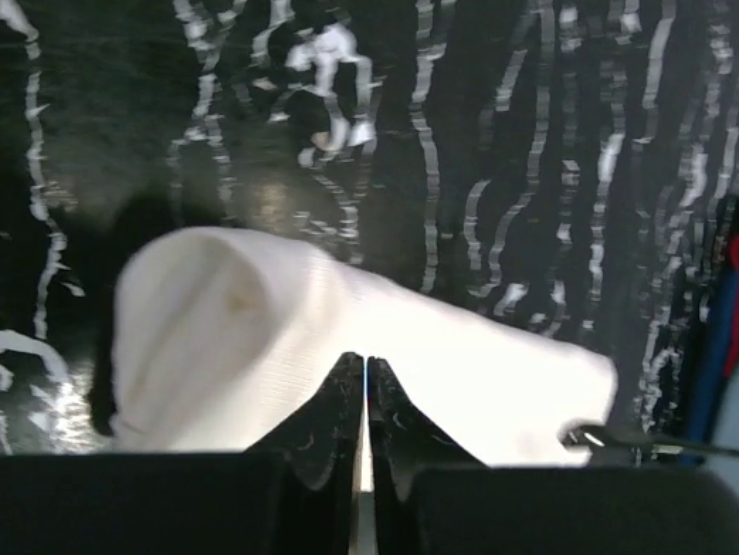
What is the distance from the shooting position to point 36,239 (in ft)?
0.463

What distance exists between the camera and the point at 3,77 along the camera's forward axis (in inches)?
5.12

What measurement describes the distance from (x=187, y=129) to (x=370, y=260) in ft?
0.273

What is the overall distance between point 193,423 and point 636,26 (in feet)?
0.965

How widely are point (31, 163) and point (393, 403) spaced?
0.107 meters

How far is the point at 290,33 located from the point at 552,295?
7.79 inches

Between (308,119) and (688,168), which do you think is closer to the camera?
(308,119)

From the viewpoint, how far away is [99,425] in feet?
0.529

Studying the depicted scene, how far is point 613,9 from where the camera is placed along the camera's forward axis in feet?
0.909

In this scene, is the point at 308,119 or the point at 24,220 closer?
the point at 24,220

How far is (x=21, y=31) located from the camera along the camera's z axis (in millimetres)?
130

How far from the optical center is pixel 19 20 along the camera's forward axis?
0.425ft

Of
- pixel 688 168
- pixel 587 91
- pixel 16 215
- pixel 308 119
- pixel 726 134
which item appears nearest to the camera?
pixel 16 215

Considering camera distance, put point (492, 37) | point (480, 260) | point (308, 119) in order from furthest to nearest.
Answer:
point (480, 260)
point (492, 37)
point (308, 119)

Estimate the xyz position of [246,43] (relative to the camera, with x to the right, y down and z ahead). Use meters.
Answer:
(-0.036, -0.069, 0.164)

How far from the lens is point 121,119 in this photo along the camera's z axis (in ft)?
0.485

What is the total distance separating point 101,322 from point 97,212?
0.102 feet

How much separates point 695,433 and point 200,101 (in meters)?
0.494

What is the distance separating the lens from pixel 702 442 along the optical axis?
464mm

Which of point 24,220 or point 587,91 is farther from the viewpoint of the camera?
point 587,91

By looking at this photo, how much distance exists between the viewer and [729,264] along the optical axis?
455 mm

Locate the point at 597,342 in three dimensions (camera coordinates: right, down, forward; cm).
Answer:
(14.5, 4.1, 34.8)

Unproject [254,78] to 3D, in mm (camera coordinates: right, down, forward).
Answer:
(-35, -60, 168)
